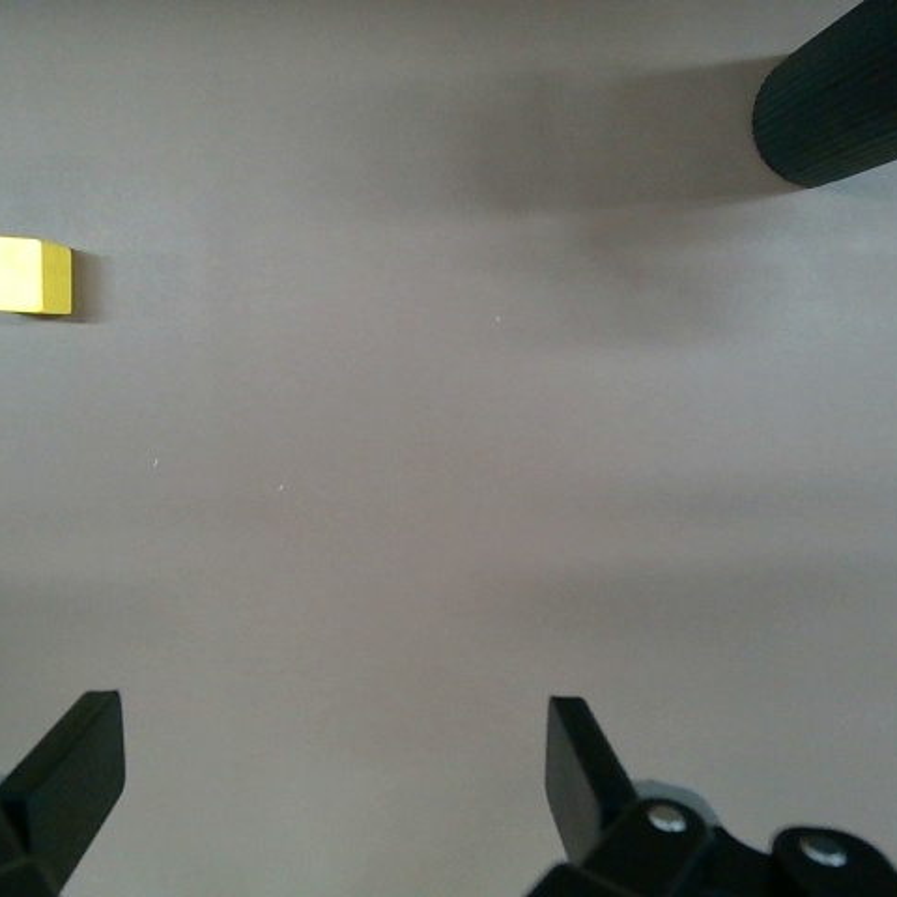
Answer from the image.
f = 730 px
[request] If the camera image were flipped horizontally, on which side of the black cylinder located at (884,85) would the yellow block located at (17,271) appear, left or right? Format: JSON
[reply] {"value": "right"}
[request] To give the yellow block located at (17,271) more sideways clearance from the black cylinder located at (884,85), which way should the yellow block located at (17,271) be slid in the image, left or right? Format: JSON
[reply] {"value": "left"}
